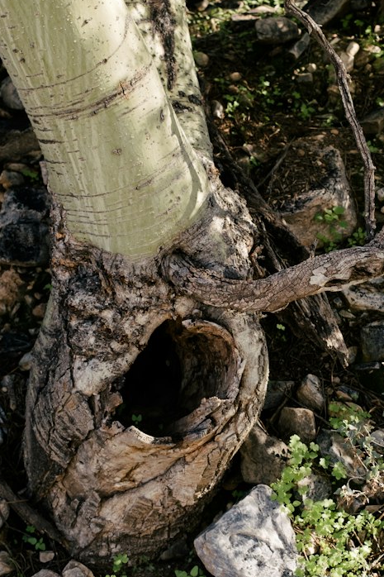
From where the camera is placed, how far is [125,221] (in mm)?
2525

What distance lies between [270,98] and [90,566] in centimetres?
200

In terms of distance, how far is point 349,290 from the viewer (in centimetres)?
331

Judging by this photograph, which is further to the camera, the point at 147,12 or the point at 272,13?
the point at 272,13

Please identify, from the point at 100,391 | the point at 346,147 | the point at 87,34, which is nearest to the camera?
the point at 87,34

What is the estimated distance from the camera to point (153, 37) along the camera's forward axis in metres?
3.08

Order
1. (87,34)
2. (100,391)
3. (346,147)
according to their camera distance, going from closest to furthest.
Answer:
(87,34) → (100,391) → (346,147)

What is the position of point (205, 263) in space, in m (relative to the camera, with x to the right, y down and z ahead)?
(0.04, -0.07, 2.63)

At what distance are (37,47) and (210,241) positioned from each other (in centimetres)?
72

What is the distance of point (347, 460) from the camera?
9.45ft

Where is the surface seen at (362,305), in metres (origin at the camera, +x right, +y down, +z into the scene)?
(0.61, 0.06, 3.29)

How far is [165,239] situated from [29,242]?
90cm

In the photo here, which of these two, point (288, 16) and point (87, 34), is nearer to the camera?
point (87, 34)

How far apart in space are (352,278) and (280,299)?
206 millimetres

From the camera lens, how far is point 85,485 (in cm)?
276

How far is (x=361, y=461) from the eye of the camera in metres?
2.68

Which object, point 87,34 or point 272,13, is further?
point 272,13

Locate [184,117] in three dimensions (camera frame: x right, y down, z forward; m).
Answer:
(-0.02, -0.54, 2.99)

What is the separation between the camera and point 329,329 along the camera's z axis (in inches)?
123

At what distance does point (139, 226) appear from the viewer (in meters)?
2.54

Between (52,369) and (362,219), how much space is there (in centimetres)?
134

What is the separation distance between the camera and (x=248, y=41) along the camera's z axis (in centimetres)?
407

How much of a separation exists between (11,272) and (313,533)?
1420 mm
